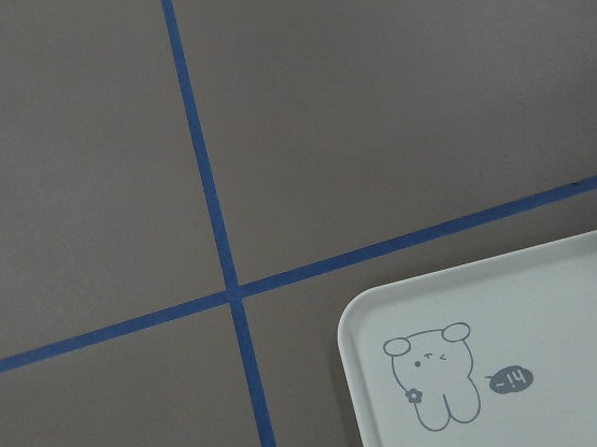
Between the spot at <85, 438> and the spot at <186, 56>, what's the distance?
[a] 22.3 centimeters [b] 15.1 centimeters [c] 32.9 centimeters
[c] 32.9 centimeters
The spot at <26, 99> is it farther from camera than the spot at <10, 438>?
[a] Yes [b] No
[a] Yes
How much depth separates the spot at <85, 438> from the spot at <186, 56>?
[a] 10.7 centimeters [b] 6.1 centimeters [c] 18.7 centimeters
[a] 10.7 centimeters
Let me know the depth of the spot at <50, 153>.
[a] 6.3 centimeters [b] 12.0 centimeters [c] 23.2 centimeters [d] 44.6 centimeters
[d] 44.6 centimeters
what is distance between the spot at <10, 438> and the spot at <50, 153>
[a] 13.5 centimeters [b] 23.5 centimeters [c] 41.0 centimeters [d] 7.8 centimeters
[b] 23.5 centimeters
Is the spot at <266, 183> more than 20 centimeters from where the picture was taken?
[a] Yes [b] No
[a] Yes
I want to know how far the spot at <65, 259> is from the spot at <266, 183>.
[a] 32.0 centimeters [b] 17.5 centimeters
[b] 17.5 centimeters
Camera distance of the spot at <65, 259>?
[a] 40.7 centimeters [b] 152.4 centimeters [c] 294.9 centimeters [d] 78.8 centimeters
[a] 40.7 centimeters
